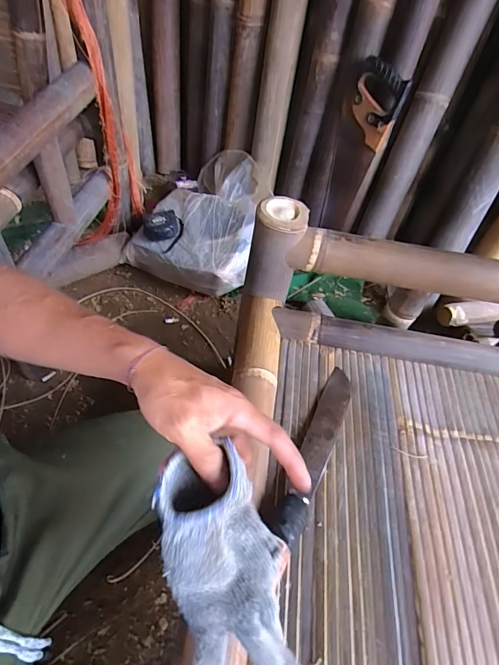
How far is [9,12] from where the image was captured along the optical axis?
70.5cm

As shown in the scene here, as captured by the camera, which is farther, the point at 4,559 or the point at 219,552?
the point at 4,559

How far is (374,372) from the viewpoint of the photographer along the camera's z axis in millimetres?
604

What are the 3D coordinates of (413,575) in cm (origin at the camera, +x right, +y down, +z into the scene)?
(17.9, 26.8, 43.2)

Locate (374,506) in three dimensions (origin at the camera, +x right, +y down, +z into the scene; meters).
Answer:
(0.150, 0.212, 0.478)

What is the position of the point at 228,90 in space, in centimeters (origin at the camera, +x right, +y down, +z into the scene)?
(-5.8, -63.4, 105.1)

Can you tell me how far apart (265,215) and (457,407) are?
384mm

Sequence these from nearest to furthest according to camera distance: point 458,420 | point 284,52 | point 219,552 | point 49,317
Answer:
point 219,552
point 49,317
point 458,420
point 284,52

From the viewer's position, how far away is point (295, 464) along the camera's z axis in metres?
0.299

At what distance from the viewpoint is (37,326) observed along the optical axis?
0.341 m

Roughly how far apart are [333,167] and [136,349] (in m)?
0.886

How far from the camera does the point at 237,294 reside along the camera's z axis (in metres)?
1.045

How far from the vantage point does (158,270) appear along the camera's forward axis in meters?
1.029

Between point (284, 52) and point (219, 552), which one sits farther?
point (284, 52)

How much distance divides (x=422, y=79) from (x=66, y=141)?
33.37 inches

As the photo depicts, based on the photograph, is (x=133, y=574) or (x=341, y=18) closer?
(x=133, y=574)

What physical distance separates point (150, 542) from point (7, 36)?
0.979 metres

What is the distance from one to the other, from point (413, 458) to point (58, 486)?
443mm

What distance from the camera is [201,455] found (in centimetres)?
28.9

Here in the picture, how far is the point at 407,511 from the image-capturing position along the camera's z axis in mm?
477

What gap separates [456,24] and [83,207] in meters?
0.912

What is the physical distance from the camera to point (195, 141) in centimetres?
122.2

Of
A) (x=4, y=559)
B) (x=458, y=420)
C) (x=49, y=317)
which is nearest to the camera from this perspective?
(x=49, y=317)
